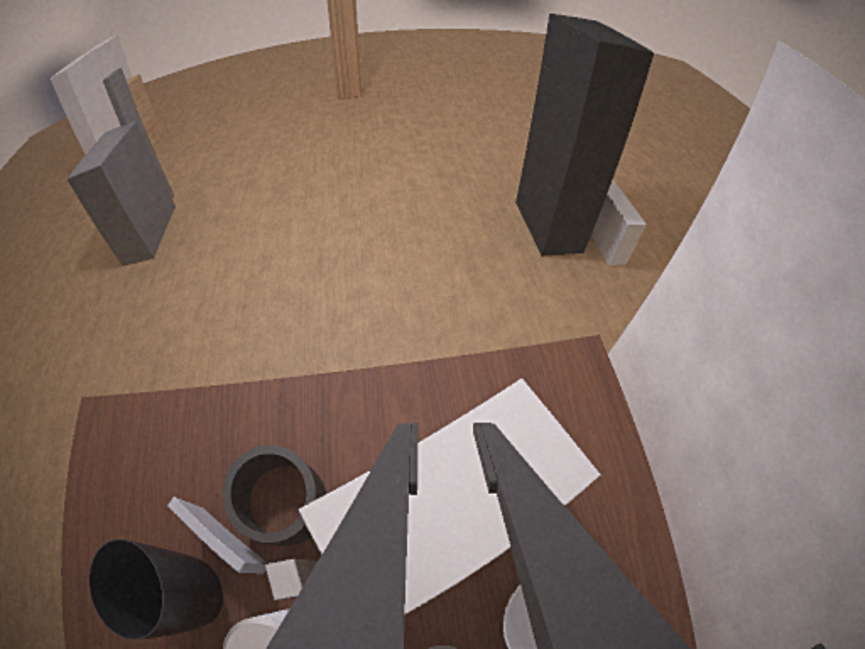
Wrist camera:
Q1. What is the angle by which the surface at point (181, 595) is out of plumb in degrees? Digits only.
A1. 1

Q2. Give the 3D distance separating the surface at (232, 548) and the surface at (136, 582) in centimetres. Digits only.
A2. 12.6

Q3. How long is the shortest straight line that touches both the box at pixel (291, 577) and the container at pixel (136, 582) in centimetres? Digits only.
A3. 7.9

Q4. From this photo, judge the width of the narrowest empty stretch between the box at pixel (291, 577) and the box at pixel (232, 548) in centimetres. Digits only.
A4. 2.4

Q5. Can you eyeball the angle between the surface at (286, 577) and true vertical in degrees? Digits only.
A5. 90

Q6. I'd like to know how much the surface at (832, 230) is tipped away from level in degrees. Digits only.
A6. 90

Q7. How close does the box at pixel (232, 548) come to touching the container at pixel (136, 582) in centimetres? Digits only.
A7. 3.0

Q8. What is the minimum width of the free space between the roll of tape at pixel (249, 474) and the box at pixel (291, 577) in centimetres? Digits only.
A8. 2.1

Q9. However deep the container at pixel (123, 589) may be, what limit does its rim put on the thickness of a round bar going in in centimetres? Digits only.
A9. 8.4

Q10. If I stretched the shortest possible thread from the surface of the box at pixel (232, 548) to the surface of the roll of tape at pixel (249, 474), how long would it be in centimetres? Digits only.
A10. 1.7

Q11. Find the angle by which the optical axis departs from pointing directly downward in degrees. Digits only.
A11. 35

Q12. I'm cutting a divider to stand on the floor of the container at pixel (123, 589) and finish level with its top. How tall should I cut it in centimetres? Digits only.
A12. 10.6

